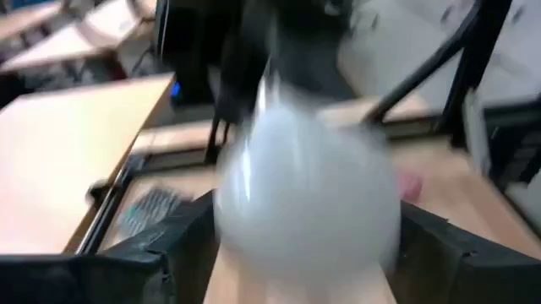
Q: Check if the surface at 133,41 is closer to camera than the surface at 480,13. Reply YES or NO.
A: NO
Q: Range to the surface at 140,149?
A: 73.4 cm
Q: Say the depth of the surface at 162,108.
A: 100.9 cm
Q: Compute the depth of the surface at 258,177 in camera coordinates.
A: 8.2 cm
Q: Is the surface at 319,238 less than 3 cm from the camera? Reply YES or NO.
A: NO
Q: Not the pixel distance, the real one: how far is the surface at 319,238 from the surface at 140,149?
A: 75.3 cm
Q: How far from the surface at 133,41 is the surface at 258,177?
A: 224.6 cm
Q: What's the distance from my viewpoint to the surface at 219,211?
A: 9.1 cm
